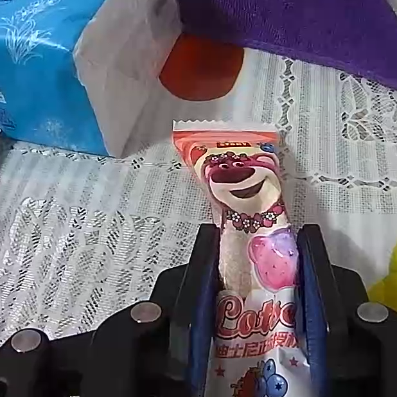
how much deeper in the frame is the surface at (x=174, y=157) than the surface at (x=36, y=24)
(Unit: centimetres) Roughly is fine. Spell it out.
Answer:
Four centimetres
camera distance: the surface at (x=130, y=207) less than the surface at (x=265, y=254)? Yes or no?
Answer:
No
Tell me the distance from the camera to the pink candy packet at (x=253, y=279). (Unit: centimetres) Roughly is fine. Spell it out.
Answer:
Ten centimetres
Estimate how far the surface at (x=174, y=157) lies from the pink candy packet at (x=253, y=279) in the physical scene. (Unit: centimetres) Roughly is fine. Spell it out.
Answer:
Seven centimetres
